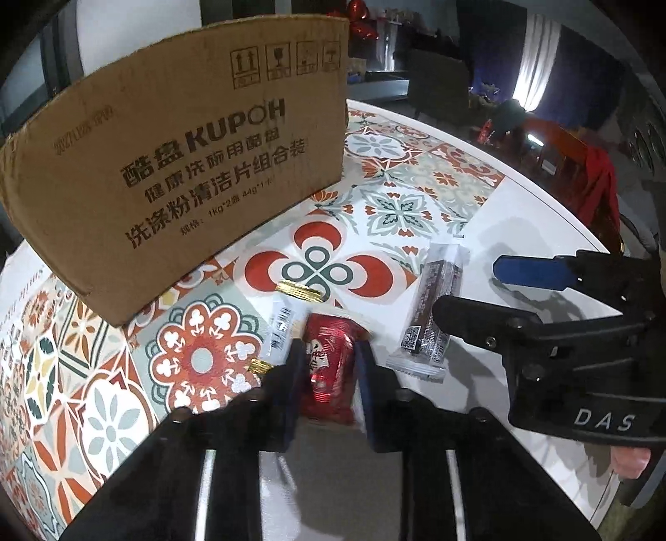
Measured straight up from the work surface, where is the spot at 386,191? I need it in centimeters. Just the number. 0.0
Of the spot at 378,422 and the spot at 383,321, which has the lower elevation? spot at 383,321
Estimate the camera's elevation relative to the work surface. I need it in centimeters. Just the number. 13.6
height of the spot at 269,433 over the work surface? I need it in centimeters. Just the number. 5.3
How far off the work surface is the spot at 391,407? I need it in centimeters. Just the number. 5.0
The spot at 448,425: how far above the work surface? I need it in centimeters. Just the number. 5.4
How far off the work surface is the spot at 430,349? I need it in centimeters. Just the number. 1.7
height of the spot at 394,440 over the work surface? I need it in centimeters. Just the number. 5.3
